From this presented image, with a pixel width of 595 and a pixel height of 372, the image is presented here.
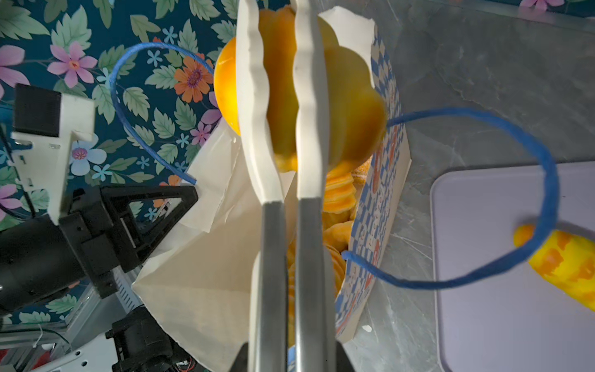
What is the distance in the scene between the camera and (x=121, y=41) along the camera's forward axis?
1.653ft

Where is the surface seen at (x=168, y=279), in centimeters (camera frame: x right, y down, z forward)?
(-13.0, 8.9, 27.4)

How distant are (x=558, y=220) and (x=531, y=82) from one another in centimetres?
19.9

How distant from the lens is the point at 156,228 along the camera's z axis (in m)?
0.26

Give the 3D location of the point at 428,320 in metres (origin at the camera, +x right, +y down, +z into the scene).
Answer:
(0.180, 0.175, 0.382)

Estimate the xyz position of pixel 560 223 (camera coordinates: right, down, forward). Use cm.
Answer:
(33.2, 4.6, 36.0)

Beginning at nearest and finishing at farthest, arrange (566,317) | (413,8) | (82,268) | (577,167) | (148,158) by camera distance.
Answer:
1. (82,268)
2. (566,317)
3. (577,167)
4. (413,8)
5. (148,158)

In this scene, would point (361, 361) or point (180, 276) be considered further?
point (361, 361)

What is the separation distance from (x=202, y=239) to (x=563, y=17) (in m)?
0.61

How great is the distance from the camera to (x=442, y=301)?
0.38m

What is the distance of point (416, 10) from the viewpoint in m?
0.55

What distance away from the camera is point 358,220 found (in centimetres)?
19.1

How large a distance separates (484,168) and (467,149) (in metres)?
0.04

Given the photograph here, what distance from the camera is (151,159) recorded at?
0.65 metres

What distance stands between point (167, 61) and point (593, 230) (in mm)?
730

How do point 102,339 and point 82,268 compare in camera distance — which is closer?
point 82,268

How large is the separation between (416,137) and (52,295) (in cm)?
49.2

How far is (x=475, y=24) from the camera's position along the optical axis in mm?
494

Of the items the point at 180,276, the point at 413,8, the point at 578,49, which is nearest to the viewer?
the point at 180,276

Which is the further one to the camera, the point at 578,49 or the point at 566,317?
the point at 578,49

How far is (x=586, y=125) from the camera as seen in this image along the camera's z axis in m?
0.39

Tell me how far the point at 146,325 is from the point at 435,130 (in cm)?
52.9

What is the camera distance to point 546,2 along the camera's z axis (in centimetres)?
45.8
